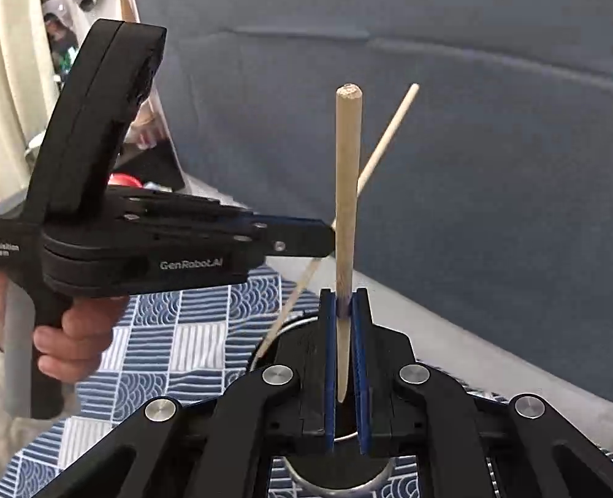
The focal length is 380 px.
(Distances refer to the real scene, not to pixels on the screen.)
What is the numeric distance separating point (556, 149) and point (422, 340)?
0.284 m

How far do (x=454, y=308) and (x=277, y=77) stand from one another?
0.332m

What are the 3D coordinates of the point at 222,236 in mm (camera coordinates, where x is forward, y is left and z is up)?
(148, 34, 5)

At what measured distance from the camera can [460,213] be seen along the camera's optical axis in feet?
1.046

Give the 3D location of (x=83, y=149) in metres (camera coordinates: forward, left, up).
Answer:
(0.116, 0.082, 0.033)

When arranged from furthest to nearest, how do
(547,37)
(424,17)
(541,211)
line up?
(541,211) > (424,17) > (547,37)

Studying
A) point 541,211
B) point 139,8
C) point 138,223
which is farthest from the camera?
point 139,8

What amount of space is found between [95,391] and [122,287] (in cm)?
40.5

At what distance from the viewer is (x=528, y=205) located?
0.260 m

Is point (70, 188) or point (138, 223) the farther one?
point (138, 223)

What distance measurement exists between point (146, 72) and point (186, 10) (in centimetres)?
45.3

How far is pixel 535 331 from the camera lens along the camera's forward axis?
1.066 feet

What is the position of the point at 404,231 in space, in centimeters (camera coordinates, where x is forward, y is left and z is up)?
(39.0, -10.3, 1.8)

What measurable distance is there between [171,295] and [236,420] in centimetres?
50.0

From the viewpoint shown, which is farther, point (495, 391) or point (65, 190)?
point (495, 391)

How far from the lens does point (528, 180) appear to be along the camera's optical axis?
0.248m

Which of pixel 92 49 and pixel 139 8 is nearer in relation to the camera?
pixel 92 49

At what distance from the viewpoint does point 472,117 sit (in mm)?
254

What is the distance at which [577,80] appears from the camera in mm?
177

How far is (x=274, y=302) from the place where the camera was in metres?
0.500

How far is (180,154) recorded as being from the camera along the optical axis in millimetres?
779

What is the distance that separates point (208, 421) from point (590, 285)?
1.023 feet

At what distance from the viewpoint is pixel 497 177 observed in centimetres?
26.9
